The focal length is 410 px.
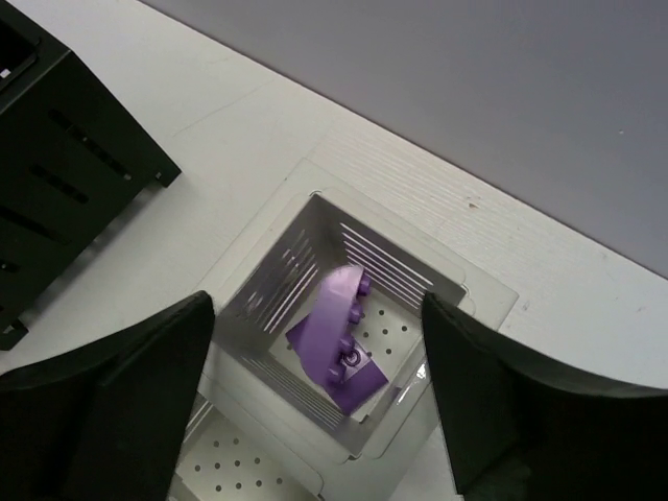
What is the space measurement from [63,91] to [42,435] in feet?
0.739

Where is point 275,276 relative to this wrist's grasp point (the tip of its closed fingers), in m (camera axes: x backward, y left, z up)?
(-0.039, 0.021, 0.008)

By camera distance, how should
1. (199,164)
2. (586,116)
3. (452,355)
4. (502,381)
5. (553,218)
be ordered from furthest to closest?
1. (199,164)
2. (553,218)
3. (586,116)
4. (452,355)
5. (502,381)

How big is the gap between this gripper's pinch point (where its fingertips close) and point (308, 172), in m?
0.060

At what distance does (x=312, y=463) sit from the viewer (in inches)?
5.62

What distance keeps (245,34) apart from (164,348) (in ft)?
1.046

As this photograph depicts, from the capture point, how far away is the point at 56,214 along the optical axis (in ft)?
0.872

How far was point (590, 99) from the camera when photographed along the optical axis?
20.1 centimetres

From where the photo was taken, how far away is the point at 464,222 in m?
0.301

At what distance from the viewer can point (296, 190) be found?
17.6 centimetres

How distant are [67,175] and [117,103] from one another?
0.056 m

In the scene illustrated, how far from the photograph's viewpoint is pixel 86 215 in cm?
28.5

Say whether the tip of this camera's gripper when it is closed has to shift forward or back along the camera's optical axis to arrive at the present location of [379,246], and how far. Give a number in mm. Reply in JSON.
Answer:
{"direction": "forward", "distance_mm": 30}

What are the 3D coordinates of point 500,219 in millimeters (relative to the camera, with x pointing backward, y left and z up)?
(-299, -122, 27)

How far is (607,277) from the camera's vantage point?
27.9cm

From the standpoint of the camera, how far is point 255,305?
0.188m

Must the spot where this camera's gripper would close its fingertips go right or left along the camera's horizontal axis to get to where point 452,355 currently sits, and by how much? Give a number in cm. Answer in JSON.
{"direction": "right", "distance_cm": 3.9}

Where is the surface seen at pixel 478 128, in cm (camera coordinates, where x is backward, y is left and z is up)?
(-26.7, -9.5, 8.4)

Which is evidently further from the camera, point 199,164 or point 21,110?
point 199,164

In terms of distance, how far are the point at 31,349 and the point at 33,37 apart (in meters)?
0.217

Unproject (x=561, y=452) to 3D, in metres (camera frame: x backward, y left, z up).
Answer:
(-0.062, -0.035, -0.030)

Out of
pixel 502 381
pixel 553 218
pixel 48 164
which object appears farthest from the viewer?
pixel 553 218

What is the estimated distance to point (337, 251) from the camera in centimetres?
23.1

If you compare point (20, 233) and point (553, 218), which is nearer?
point (20, 233)

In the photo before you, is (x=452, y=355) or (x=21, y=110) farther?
(x=21, y=110)

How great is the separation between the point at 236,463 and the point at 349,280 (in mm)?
135

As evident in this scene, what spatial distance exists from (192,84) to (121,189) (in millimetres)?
130
